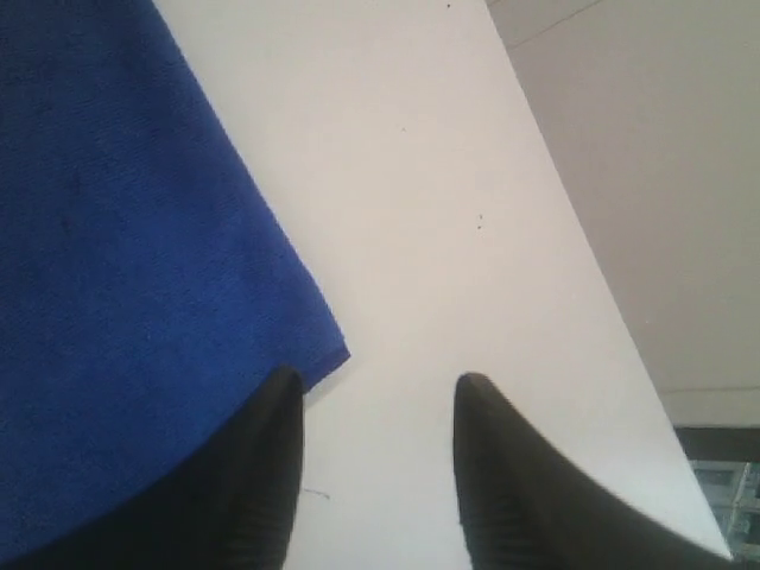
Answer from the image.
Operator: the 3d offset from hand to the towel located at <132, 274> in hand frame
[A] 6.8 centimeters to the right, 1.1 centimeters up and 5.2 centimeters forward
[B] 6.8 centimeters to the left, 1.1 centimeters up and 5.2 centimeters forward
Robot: B
